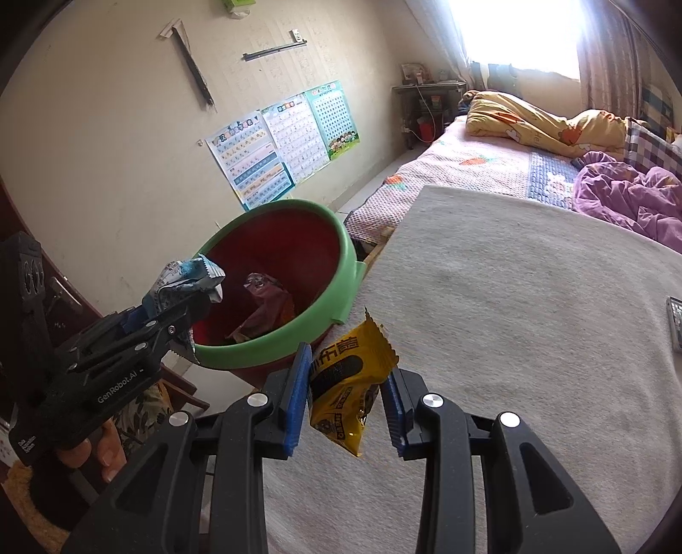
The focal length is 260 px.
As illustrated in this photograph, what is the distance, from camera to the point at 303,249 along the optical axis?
14.27 inches

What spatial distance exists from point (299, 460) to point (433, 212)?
32.2cm

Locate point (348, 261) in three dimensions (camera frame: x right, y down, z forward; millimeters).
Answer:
(8, -26, 258)

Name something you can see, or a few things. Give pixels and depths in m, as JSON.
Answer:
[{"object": "yellow snack packet", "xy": [348, 388], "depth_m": 0.096}, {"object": "tub", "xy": [298, 328], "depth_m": 0.215}, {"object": "beige bed cover", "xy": [532, 320], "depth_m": 0.187}]

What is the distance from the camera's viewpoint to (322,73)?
4.627 ft

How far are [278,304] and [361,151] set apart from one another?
2027 mm

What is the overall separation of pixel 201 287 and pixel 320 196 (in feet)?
5.89

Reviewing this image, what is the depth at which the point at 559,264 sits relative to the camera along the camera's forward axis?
0.689ft

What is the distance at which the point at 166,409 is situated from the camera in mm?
713

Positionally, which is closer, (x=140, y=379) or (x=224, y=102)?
(x=140, y=379)

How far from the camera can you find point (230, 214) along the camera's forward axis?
53.11 inches

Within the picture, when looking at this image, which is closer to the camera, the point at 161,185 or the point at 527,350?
the point at 527,350

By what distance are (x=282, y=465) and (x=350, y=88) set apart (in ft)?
7.50

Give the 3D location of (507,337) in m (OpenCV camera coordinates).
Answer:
(0.143, 0.042, 0.188)

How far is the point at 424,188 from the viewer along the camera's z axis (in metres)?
0.37

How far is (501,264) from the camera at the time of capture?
23.9 cm

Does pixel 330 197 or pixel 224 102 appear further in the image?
pixel 330 197

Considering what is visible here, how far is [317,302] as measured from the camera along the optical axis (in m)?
0.23
